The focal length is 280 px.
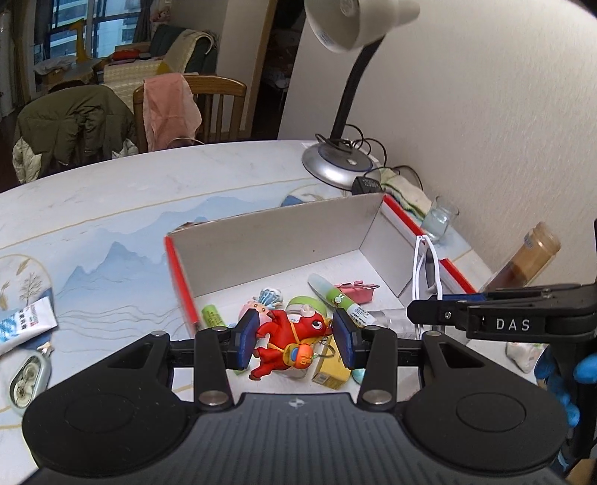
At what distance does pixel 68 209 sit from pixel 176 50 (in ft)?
6.66

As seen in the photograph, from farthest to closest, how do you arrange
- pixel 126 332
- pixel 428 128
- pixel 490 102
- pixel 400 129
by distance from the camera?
pixel 400 129
pixel 428 128
pixel 490 102
pixel 126 332

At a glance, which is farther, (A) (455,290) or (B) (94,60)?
(B) (94,60)

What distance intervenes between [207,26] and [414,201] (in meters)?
2.21

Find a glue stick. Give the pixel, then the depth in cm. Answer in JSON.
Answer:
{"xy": [336, 297], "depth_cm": 32.0}

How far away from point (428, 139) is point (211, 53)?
1.70 metres

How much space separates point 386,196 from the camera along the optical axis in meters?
0.36

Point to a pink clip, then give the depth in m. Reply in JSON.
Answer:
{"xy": [358, 291], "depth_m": 0.346}

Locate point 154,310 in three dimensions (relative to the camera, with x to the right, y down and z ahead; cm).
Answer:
(-16.4, 7.2, 29.2)

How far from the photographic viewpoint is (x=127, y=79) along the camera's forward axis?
168.6cm

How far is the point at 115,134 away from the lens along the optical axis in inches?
34.54

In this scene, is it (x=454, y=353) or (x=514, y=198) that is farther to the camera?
(x=514, y=198)

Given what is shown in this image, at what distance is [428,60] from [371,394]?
76.4cm

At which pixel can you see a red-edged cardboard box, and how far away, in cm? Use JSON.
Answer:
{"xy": [373, 224], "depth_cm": 39.5}

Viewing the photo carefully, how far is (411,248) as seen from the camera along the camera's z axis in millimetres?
343

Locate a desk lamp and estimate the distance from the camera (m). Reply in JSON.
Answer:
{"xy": [336, 160], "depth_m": 0.568}

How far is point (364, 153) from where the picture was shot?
68.3 cm

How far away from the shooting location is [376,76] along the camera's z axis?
68.1 cm

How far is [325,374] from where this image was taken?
25.5 centimetres

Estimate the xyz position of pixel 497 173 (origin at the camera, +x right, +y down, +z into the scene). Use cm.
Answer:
(44.9, -16.9, 48.9)

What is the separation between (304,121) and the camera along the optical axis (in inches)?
40.06

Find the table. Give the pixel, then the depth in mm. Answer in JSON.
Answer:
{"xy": [149, 194], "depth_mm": 424}
